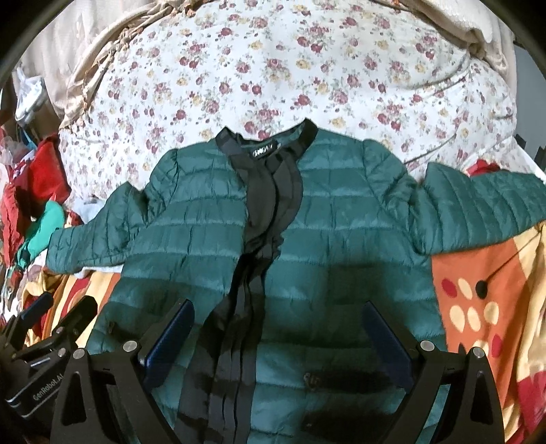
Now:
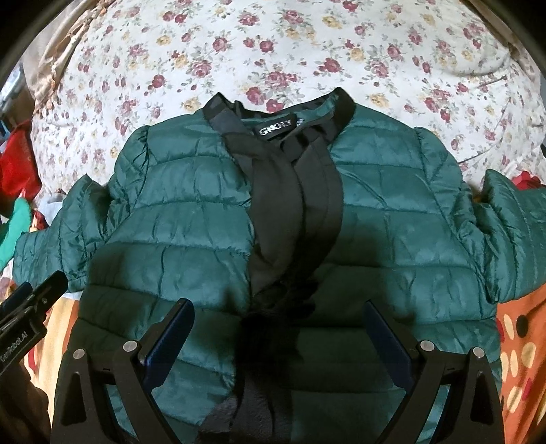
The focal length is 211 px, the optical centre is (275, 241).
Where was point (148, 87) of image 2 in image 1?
[173, 119]
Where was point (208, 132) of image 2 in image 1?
[219, 154]
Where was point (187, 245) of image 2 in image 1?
[207, 224]
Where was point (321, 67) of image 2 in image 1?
[295, 103]
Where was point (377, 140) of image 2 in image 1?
[329, 152]
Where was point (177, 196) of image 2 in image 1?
[200, 195]
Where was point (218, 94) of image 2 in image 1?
[225, 128]
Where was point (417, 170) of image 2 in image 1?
[358, 169]
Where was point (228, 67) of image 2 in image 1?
[231, 106]
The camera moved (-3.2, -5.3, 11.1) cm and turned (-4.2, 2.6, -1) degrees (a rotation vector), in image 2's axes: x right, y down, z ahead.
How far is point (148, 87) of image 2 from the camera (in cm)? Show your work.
Same point in image 1: (173, 119)
Lens distortion: too large to triangulate
Depth by eye ≈ 21.6 cm
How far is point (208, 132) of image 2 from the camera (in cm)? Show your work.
Same point in image 1: (219, 154)
Lens distortion: too large to triangulate
Depth by eye ≈ 20.1 cm
